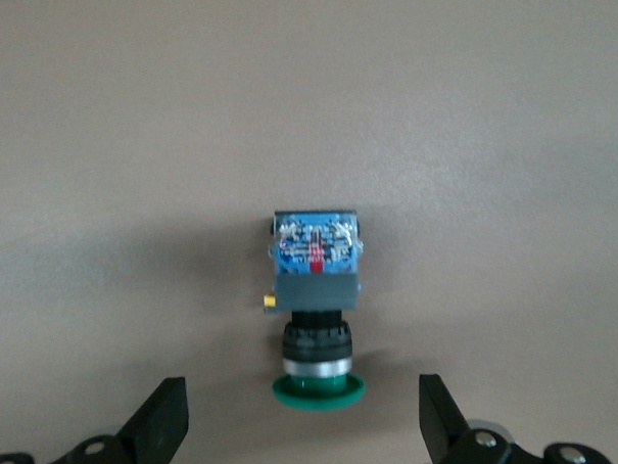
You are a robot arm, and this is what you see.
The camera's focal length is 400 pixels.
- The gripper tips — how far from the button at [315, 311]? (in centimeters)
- Looks like 3.3 centimeters.
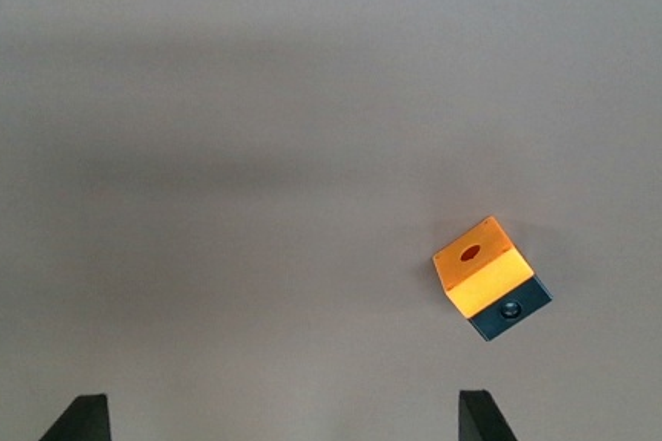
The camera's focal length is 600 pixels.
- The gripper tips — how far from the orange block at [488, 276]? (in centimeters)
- Looks like 37.6 centimeters.
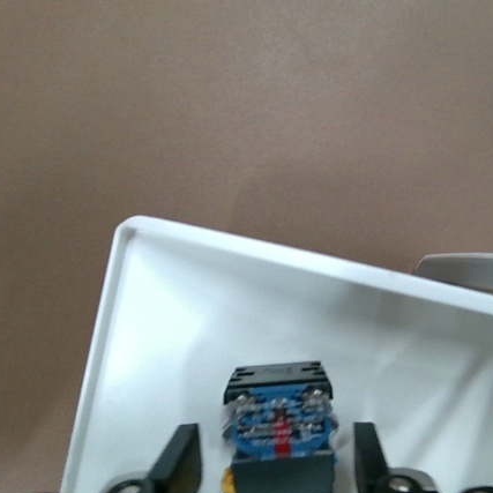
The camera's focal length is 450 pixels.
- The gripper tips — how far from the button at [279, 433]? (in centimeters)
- Looks like 2.4 centimeters.
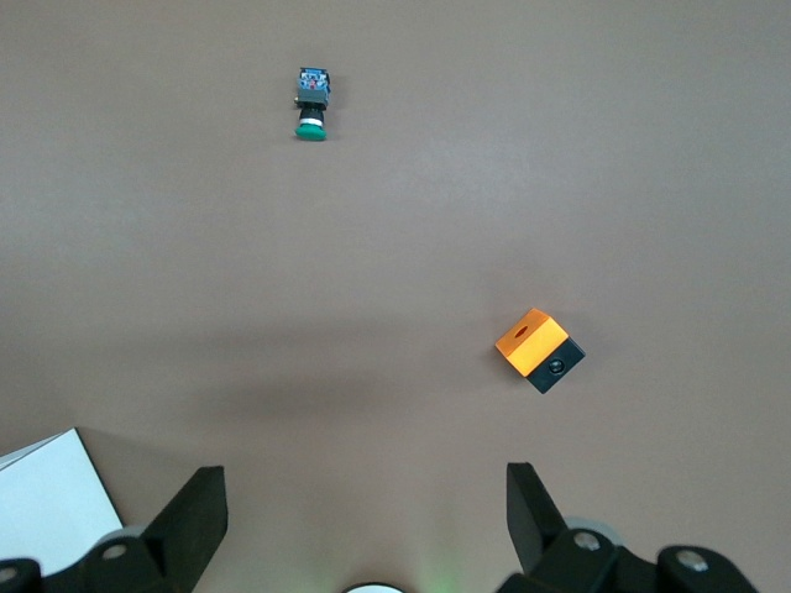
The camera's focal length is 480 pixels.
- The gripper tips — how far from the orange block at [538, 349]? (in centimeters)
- Looks like 43.4 centimeters.
